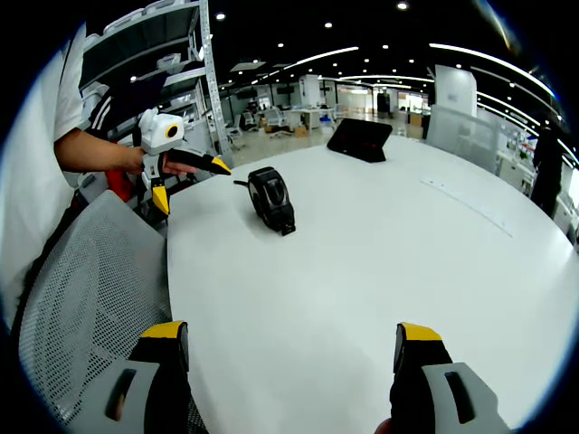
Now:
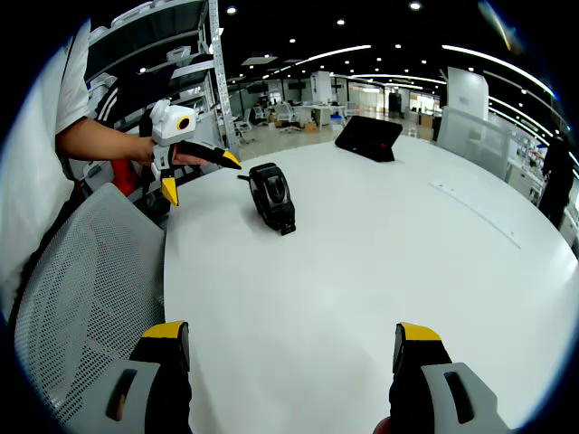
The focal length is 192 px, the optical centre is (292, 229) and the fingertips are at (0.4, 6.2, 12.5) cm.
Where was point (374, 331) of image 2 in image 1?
[373, 332]
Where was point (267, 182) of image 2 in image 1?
[267, 185]
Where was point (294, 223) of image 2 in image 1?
[294, 223]
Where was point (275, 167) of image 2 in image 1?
[273, 171]
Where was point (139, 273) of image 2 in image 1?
[141, 279]
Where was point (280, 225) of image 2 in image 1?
[280, 226]
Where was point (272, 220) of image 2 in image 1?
[273, 221]
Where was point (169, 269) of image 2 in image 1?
[173, 275]
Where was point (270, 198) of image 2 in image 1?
[270, 200]
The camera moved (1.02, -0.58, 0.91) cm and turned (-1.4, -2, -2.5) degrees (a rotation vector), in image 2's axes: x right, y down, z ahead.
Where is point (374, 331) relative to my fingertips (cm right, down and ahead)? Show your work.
Same point in image 1: (373, 332)
Lens distortion: too large to triangulate
Depth by eye ≈ 15.4 cm
Right of the camera ≈ 7.9 cm
Down from the camera ≈ 9.9 cm
From the fingertips = (right, down, depth) - fingertips = (7.9, 9.9, 15.4) - (0.4, 6.2, 12.5) = (7.5, 3.7, 2.9) cm
Between the fingers? no
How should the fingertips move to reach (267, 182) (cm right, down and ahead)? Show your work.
Same point in image 1: (267, 185)
Lens distortion: small
Corrected for the turn = (267, 185) rotated by (1.4, 2, 2.5) degrees = (276, 179)
Disparity in x = 276 - 267 = 9 px, too small to triangulate
Depth by eye ≈ 25.4 cm
Right of the camera ≈ -3.4 cm
Down from the camera ≈ -6.4 cm
From the fingertips = (right, down, depth) - fingertips = (-3.4, -6.4, 25.4) - (0.4, 6.2, 12.5) = (-3.8, -12.6, 12.9) cm
Between the fingers? no
